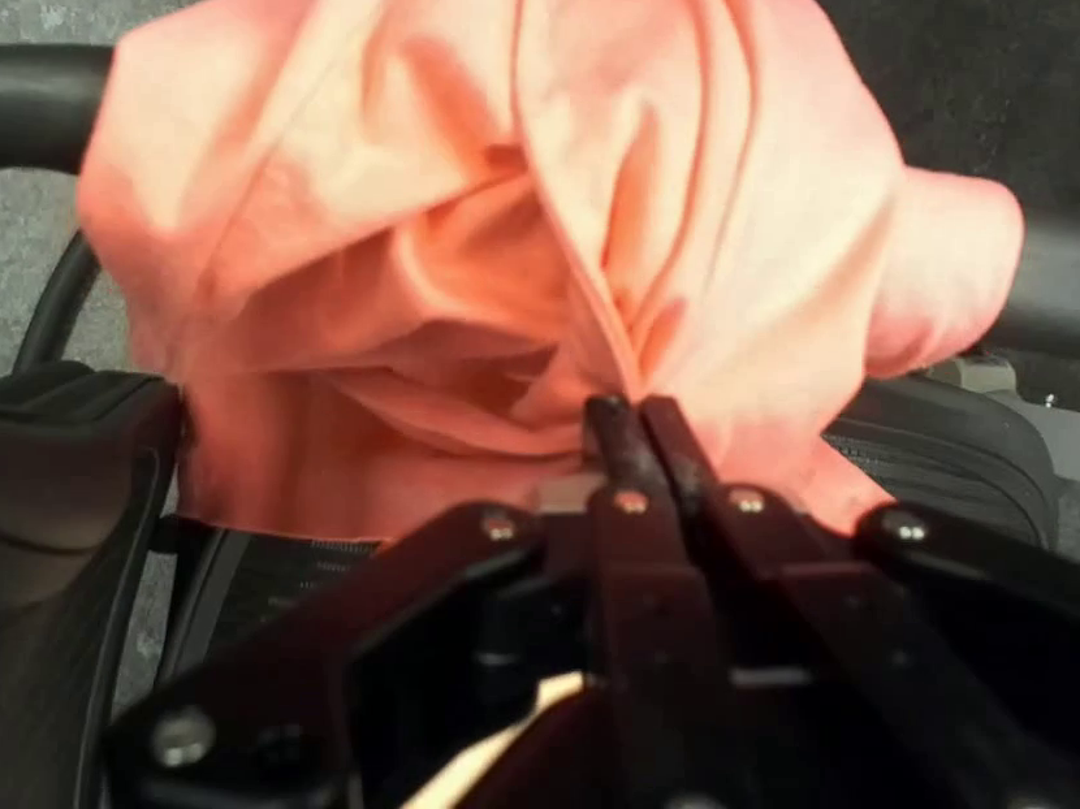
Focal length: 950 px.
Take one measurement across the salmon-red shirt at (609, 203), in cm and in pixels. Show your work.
Real size ≈ 18.9 cm
Edges: (77, 211), (1012, 197)
Size in the image = √((1012 - 77)² + (211 - 197)²) = 935 px
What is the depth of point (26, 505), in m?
0.195
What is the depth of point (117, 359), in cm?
89.8
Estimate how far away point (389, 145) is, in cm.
16.6
